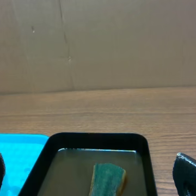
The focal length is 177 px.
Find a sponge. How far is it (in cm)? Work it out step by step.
Position in the image: (108, 177)
Opposite edges: (92, 178), (123, 183)
Size in pixels = sqrt((123 - 92)^2 + (183 - 178)^2) = 31 px
Physical size: about 4.7 cm
Depth = focal length * physical size / size in pixels = 177 * 4.7 / 31 = 26.8 cm
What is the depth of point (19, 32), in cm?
58.0
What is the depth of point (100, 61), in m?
0.592
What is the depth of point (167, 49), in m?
0.546
